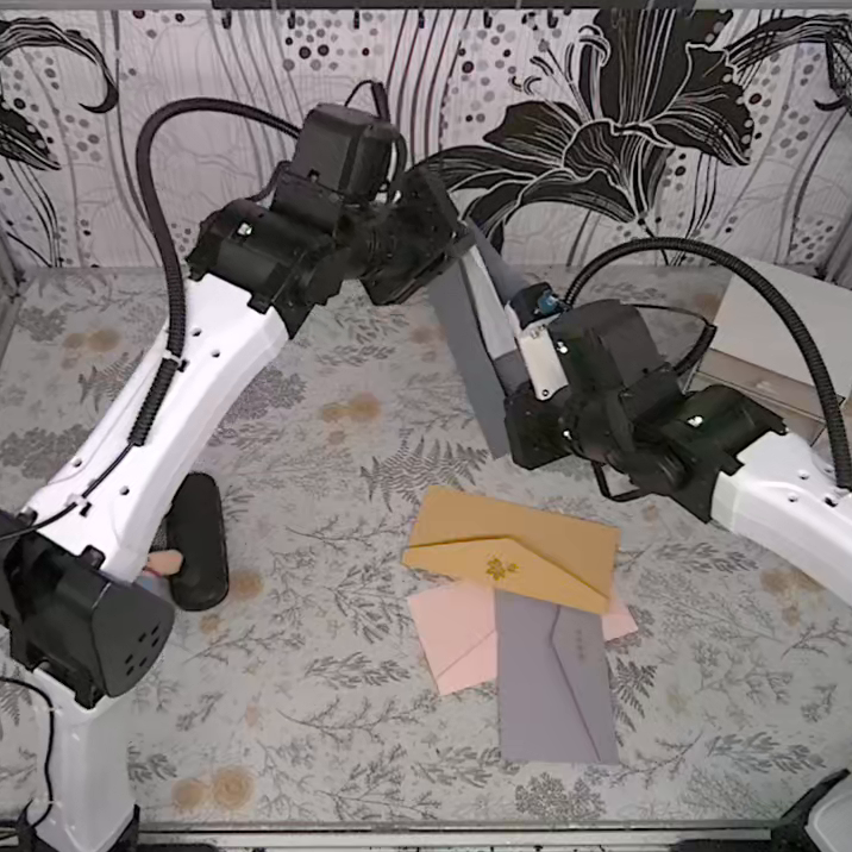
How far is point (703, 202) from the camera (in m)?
1.194
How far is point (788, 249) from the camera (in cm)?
125.2
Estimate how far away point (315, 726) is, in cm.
84.4
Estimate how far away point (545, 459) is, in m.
0.731
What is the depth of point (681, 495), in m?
0.580
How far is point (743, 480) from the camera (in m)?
0.535
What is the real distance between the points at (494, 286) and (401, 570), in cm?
36.2
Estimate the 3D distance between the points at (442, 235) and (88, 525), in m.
0.326
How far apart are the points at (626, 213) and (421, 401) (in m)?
0.401
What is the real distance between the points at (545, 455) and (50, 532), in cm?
40.9
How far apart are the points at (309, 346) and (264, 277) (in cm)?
62.1
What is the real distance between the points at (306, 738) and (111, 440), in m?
0.478
